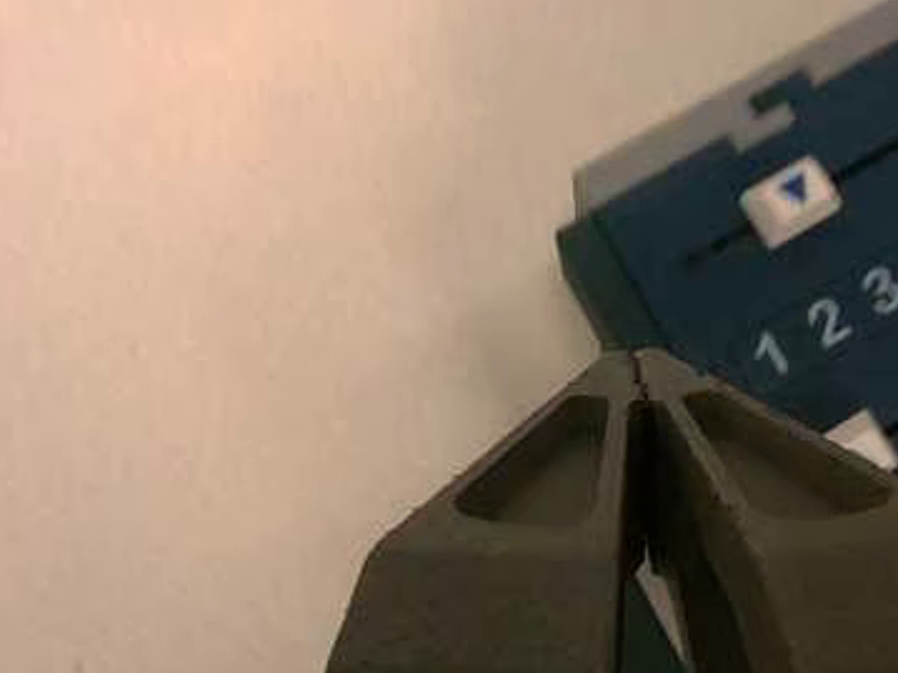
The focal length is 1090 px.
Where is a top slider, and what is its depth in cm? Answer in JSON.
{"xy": [791, 201], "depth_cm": 23.9}
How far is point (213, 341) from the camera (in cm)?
33.7
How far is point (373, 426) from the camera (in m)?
0.330
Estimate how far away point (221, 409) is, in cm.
33.2
